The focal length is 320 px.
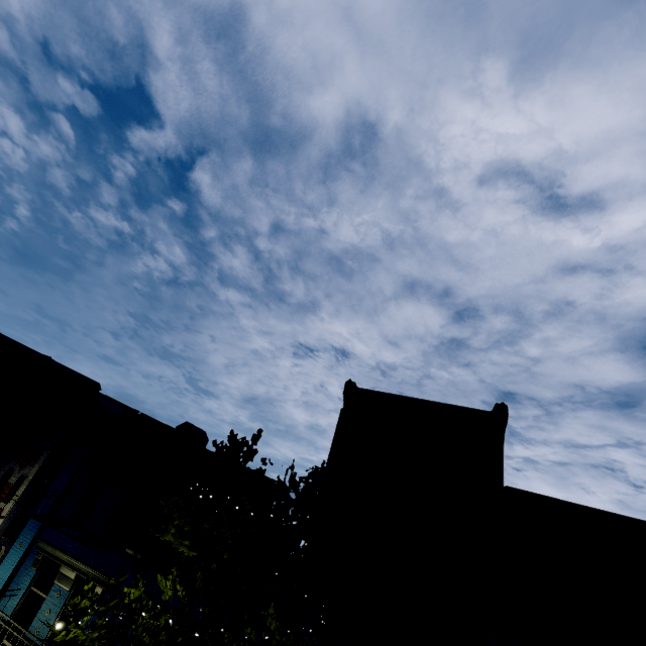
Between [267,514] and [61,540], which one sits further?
[61,540]

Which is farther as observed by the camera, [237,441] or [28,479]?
[28,479]

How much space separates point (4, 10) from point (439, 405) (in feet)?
408

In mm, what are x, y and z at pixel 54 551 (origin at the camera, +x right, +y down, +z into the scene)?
(-9493, 8068, 11398)

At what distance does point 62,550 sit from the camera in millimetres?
11406

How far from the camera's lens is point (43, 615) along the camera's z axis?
34.5 ft

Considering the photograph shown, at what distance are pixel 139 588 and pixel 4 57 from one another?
407ft

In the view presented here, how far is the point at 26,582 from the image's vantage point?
442 inches

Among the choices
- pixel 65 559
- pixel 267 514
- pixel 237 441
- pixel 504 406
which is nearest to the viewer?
pixel 267 514

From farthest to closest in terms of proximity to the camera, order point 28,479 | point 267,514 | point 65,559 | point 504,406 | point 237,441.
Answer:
point 28,479
point 65,559
point 504,406
point 237,441
point 267,514

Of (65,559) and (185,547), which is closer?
(185,547)

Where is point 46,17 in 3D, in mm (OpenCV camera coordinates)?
(-67307, -74443, 78750)

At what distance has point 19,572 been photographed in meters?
11.5

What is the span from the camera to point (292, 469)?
10172 mm

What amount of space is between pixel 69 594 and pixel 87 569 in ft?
3.09

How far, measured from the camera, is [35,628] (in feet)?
34.0

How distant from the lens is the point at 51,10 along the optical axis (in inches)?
3091

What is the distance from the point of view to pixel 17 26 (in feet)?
252

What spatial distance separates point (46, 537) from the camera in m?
12.0

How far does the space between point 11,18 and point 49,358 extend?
106 m

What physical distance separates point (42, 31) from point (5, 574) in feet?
396

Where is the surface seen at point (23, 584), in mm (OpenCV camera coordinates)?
(-10395, 9098, 11219)

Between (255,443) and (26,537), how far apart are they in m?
11.6
